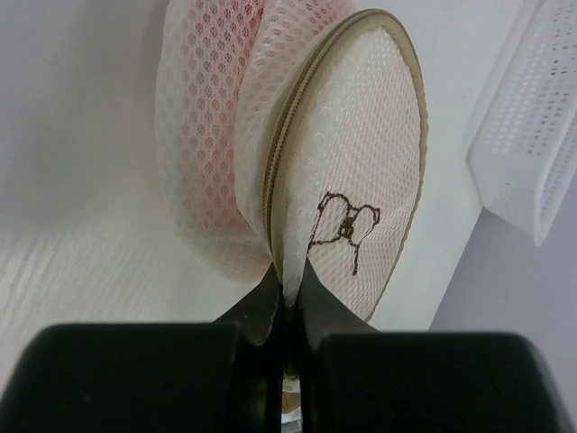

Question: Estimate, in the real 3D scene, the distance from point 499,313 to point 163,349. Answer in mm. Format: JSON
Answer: {"result_mm": 740}

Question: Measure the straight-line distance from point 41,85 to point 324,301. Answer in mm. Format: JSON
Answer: {"result_mm": 133}

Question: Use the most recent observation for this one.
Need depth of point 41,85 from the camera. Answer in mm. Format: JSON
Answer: {"result_mm": 133}

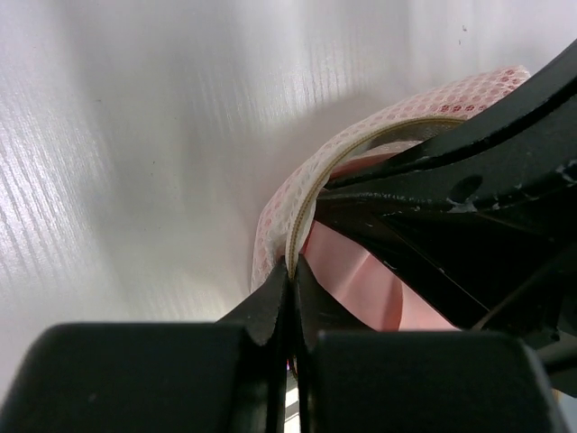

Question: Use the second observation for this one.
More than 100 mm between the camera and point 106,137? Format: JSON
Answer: {"result": true}

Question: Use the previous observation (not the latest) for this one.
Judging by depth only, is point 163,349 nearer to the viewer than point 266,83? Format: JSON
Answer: {"result": true}

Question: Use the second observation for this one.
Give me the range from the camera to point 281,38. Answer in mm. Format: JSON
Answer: {"result_mm": 158}

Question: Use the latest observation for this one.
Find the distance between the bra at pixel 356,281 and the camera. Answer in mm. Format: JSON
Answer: {"result_mm": 190}

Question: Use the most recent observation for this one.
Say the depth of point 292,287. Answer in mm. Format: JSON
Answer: {"result_mm": 110}

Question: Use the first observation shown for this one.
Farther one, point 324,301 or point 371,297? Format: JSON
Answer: {"result": "point 371,297"}

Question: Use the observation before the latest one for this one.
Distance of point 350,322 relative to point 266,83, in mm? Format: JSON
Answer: {"result_mm": 82}

